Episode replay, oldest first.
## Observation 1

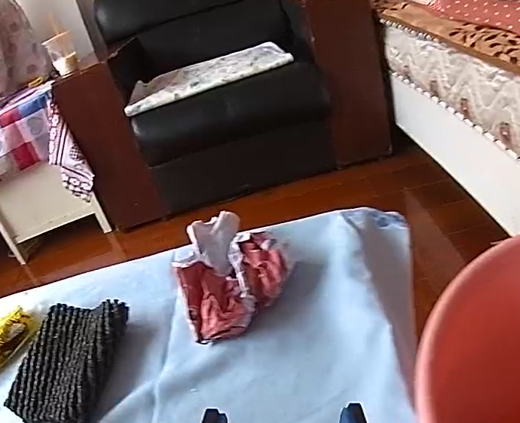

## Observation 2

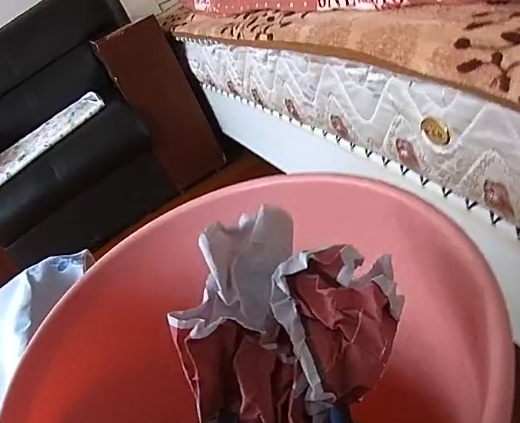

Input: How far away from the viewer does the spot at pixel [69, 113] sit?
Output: 1.361 metres
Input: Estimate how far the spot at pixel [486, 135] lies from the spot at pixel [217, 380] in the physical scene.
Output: 0.398 metres
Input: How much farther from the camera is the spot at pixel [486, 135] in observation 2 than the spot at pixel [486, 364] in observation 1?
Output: 0.186 metres
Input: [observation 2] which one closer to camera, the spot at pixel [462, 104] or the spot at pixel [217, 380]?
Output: The spot at pixel [217, 380]
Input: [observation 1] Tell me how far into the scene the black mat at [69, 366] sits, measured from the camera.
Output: 0.280 metres
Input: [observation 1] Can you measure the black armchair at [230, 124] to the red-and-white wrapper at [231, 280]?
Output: 1.024 metres
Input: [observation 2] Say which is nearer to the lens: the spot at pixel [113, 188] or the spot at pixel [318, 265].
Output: The spot at pixel [318, 265]
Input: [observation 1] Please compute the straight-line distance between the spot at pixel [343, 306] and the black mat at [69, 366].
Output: 0.184 metres
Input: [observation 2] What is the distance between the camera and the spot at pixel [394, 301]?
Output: 0.130 metres
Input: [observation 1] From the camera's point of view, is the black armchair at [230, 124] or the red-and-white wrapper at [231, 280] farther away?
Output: The black armchair
